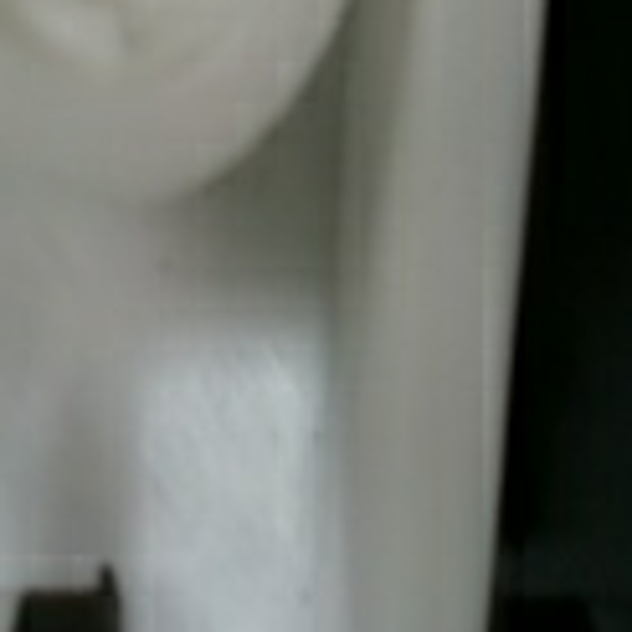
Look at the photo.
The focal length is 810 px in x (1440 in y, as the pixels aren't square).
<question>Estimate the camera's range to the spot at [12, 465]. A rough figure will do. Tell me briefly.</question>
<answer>9 centimeters.</answer>
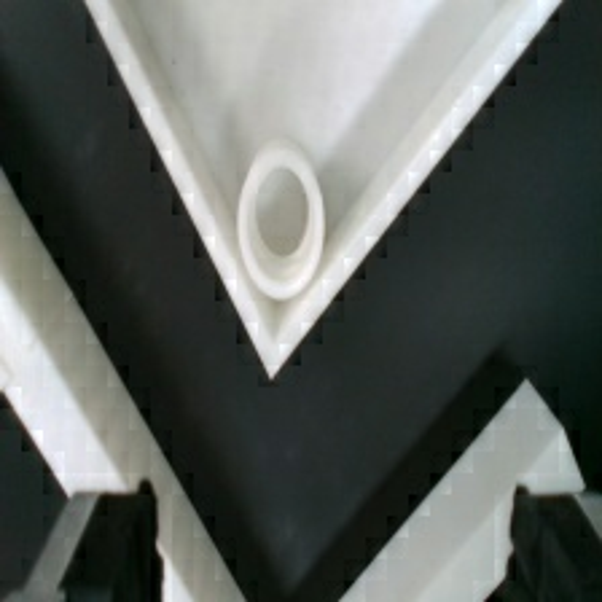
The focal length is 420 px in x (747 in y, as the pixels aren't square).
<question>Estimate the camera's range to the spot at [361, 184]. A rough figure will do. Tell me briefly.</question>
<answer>18 centimeters.</answer>
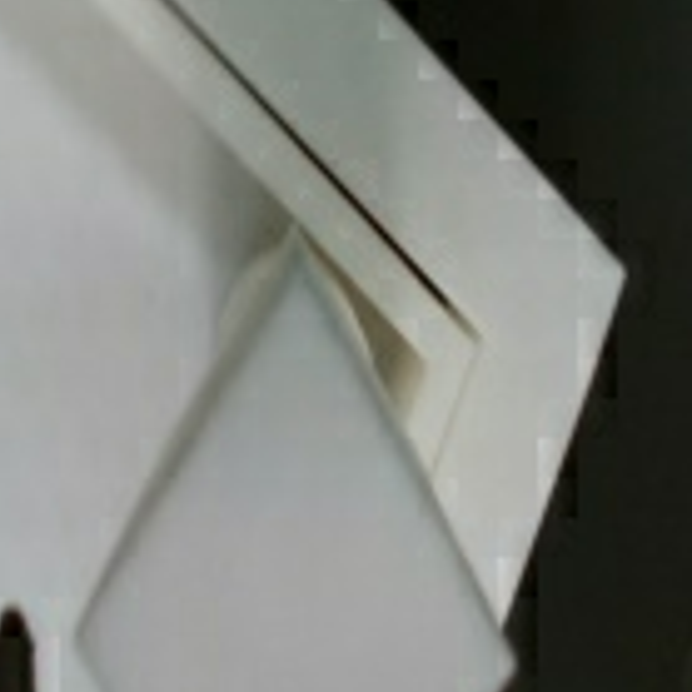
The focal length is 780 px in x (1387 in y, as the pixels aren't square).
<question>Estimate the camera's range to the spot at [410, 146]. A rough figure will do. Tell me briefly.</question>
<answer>14 centimeters.</answer>
